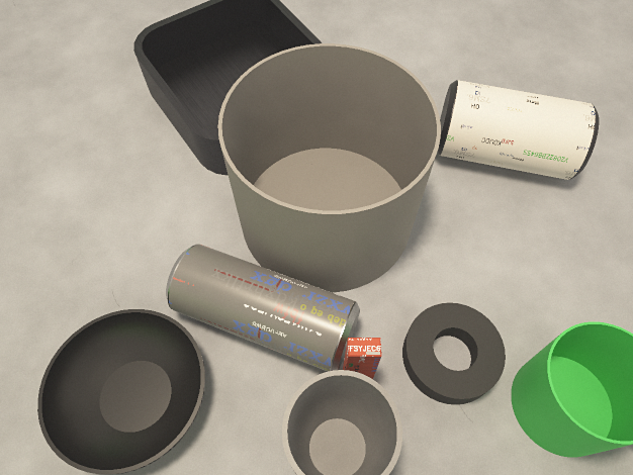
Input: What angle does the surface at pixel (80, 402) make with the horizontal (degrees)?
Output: 33
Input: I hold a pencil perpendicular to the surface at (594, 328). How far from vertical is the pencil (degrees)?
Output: 88
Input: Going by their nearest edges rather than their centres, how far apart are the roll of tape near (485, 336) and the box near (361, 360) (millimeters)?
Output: 26
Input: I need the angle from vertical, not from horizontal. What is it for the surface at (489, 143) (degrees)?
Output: 22
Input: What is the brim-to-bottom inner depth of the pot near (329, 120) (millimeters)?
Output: 116
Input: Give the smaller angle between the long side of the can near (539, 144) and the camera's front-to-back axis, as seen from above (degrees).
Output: 77
